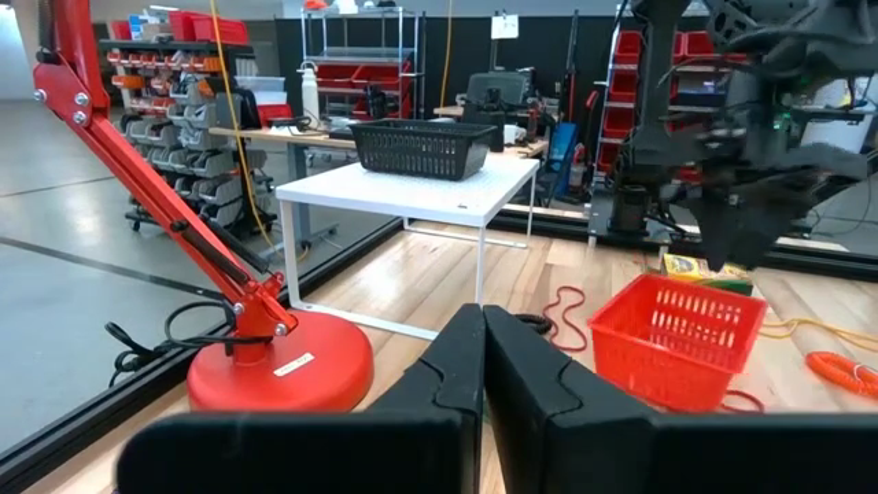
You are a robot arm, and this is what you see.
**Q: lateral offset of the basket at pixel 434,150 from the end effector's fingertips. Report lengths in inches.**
Left: 0.8 inches.

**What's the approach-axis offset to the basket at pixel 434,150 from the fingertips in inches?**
Roughly 15.8 inches.

